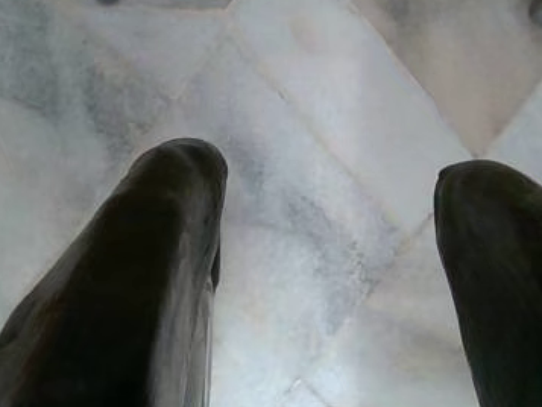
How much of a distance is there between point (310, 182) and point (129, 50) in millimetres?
238

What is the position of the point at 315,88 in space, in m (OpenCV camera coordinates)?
(0.048, -0.125, 0.657)

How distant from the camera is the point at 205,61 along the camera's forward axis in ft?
2.12

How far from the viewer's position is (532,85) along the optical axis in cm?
67.4

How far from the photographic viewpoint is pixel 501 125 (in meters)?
0.68

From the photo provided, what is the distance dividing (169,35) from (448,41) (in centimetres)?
30.7

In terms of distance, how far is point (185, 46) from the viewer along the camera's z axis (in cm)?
64.2

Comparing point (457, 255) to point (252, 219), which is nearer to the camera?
point (457, 255)

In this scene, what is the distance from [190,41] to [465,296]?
0.59 metres

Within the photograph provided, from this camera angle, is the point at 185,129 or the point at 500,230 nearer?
the point at 500,230

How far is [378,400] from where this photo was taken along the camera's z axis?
68.5 cm

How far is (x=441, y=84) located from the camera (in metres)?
0.67

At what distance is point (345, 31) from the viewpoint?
2.146 ft

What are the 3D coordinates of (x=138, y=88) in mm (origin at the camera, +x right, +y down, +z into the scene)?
(-140, -122, 643)

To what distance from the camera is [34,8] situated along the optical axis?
2.064ft

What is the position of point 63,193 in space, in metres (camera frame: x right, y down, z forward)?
(-0.217, -0.012, 0.647)

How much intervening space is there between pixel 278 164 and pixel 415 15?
0.22 metres

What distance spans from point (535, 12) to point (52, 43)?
1.745ft

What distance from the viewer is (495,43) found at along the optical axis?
0.67 m

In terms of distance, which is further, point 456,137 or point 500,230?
point 456,137

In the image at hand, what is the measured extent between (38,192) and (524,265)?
63.7 centimetres
